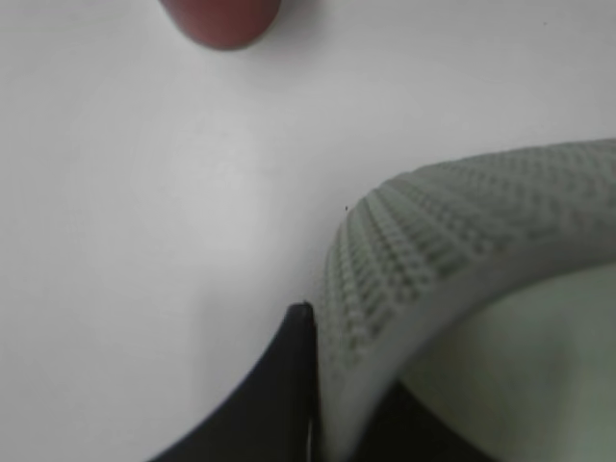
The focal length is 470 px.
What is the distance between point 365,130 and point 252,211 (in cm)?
7.3

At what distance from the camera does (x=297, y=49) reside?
0.800ft

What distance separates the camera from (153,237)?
244mm

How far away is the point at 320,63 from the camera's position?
0.24m

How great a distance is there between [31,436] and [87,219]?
0.12 m

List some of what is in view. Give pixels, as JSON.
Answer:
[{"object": "perforated wall", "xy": [433, 241]}]

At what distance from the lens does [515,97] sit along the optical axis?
0.25m

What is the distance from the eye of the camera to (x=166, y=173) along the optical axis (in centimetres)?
24.3

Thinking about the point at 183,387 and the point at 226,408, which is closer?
the point at 226,408

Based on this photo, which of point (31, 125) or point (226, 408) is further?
point (31, 125)

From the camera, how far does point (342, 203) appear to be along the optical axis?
0.25 m

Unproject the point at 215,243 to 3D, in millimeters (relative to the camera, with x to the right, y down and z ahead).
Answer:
(-48, 15, 246)

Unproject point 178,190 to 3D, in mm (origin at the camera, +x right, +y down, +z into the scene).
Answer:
(-67, -13, 244)

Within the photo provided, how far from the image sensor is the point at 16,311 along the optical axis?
0.791 feet

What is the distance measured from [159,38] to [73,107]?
5.5 centimetres

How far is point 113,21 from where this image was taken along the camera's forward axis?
23.9 centimetres

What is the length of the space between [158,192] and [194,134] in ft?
0.12
